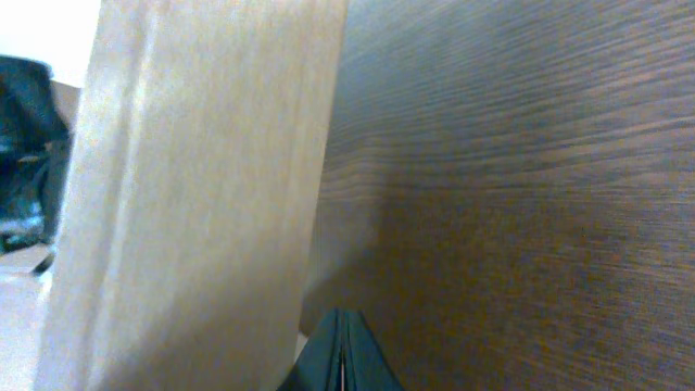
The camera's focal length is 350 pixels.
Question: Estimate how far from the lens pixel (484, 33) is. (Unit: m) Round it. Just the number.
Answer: 0.17

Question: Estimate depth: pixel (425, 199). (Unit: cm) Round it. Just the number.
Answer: 18

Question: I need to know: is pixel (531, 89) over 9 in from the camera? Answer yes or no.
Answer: No

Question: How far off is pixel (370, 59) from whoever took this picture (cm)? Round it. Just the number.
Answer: 24

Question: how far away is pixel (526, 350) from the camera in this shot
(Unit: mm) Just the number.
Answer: 129

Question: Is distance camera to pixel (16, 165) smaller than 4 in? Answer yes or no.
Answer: No

